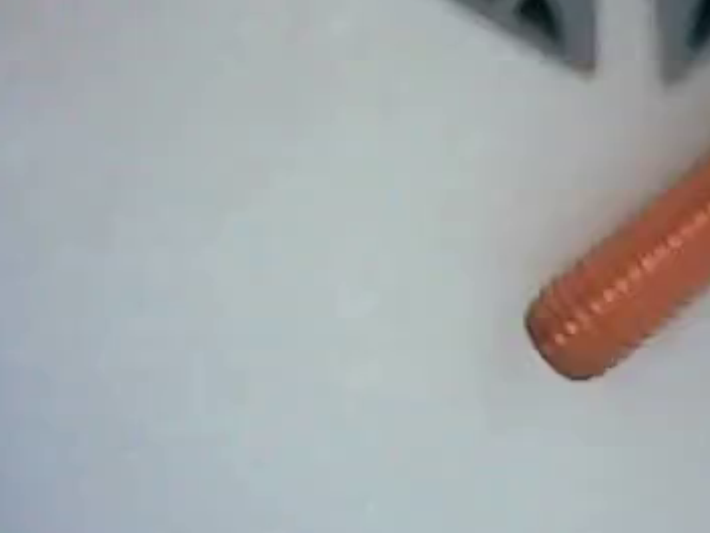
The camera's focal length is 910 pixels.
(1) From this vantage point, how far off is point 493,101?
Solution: ~19.0 cm
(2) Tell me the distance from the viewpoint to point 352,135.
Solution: ~18.7 cm
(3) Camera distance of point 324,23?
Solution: ~19.5 cm
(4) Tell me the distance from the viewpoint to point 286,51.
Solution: ~19.3 cm
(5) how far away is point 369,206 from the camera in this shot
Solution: ~18.2 cm
